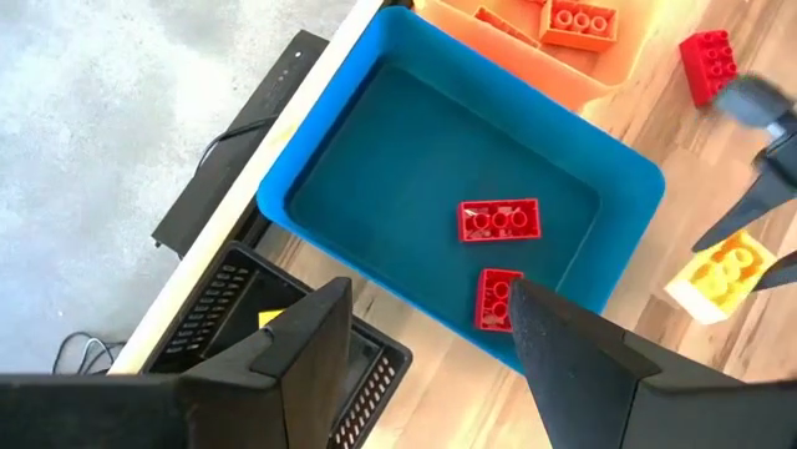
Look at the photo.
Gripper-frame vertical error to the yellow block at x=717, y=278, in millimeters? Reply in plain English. The up/down move of the end effector in its own frame that lines it up with the yellow block at x=717, y=278 is 68 mm down.
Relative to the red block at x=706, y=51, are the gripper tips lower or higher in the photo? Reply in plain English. The gripper tips are lower in the photo.
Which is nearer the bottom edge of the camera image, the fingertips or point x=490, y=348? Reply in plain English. Point x=490, y=348 is closer to the bottom edge than the fingertips.
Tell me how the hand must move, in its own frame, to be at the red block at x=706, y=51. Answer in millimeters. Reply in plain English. The hand-frame displacement from the fingertips to the red block at x=706, y=51 is 269 mm to the right, 83 mm up and 304 mm forward.
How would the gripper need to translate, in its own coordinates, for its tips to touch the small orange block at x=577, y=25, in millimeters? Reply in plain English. 149 mm to the right, 104 mm up and 308 mm forward in the hand's frame.
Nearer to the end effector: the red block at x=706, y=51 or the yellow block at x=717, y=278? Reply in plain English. The yellow block sits closer.
